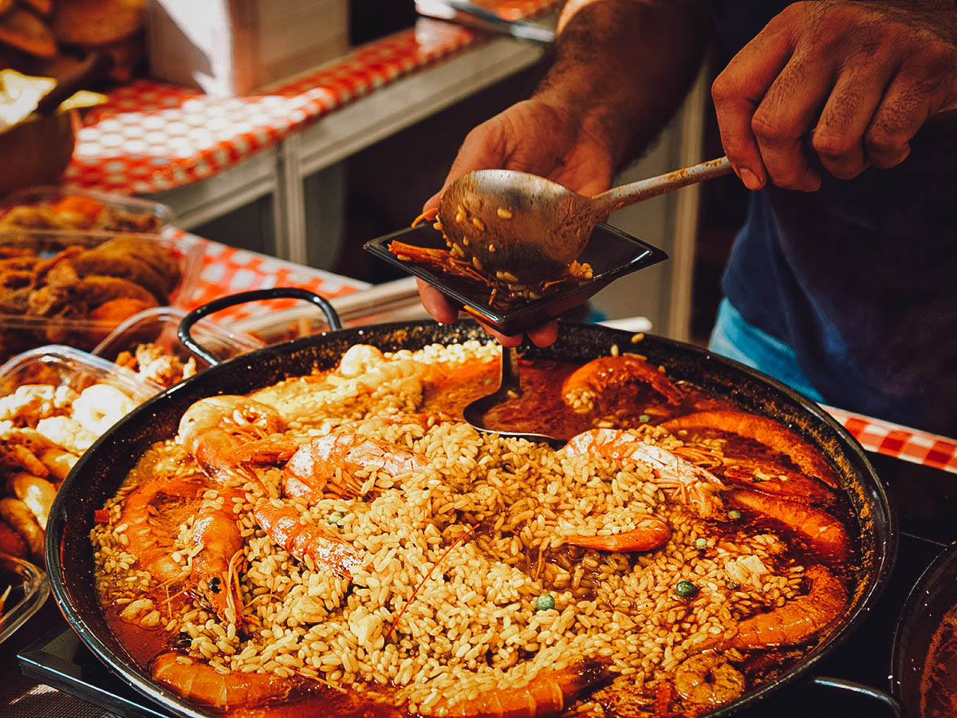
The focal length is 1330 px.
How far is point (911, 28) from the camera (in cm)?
68.4
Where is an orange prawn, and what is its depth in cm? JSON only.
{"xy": [761, 435], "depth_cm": 79.3}
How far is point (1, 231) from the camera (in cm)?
100.8
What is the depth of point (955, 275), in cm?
88.9
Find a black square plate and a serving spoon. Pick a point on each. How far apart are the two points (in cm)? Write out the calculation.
Black square plate: at (528, 314), depth ≈ 70.3 cm
Serving spoon: at (539, 217), depth ≈ 73.1 cm
Difference in the image plane ≈ 5.4 cm
Depth difference = 73.1 − 70.3 = 2.8 cm
Distance = √(difference in the image plane² + depth difference²) = √(5.4² + 2.8²) = 6.1 cm
